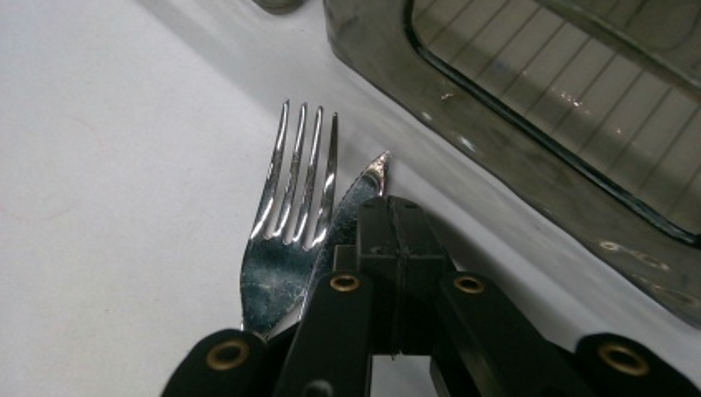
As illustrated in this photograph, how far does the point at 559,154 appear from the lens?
84mm

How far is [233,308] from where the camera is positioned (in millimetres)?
108

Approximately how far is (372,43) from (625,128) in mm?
87

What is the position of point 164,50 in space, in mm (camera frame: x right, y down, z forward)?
(-71, -56, 136)

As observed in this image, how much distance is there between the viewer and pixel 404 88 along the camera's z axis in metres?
0.111

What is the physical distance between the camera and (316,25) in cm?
13.5

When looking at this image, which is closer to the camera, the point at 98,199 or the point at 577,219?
the point at 577,219

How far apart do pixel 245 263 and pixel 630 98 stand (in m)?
0.137

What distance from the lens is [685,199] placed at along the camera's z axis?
10.9 centimetres

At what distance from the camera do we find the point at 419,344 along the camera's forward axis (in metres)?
0.077

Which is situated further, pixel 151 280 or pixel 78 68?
pixel 78 68

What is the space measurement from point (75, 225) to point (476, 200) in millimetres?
132

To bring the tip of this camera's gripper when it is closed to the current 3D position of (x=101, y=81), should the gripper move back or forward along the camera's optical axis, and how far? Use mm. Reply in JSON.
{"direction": "forward", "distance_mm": 21}

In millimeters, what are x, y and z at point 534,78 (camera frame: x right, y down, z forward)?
(64, -41, 123)

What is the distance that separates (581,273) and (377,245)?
7.1cm

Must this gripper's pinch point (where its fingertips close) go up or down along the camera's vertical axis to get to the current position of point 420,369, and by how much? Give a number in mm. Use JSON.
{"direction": "down", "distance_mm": 41}

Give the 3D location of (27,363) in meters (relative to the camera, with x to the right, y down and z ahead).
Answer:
(-0.096, 0.049, 0.107)

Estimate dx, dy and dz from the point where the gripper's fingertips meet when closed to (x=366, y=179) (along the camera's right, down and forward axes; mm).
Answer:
(-4, -13, 5)

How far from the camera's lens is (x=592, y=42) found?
0.413ft

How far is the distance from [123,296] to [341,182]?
77mm

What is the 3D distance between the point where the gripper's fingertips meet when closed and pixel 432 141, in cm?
3.2

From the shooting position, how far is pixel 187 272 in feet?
0.368

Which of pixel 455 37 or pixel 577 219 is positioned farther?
pixel 455 37

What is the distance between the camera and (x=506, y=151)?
9.9 centimetres

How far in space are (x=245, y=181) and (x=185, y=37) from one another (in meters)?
0.065
